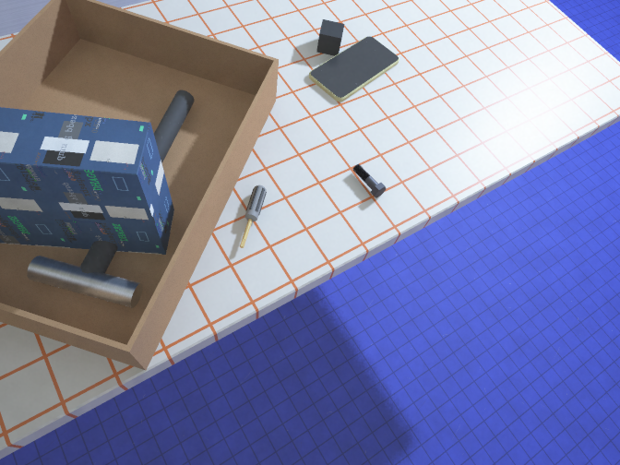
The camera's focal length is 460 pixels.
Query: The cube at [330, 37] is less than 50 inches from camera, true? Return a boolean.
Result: true
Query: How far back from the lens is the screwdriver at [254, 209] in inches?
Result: 22 inches.
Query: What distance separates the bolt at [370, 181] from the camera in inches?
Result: The camera is 24 inches from the bolt at [370, 181].
